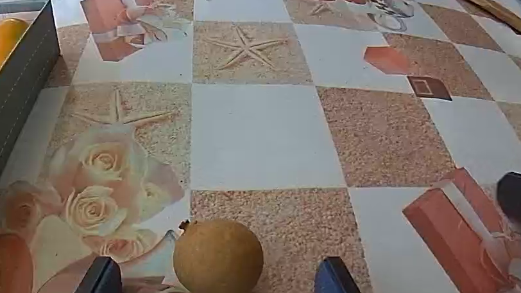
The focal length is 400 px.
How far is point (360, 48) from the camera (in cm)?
22.7
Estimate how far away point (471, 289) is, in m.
0.125
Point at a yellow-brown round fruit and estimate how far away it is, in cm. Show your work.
Location: (217, 256)
Edges: (173, 261), (263, 261)
Size in pixels = 263 - 173 = 90 px
True size: about 2.7 cm
Depth = focal length * true size / size in pixels = 400 * 2.7 / 90 = 12.0 cm
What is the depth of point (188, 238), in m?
0.115
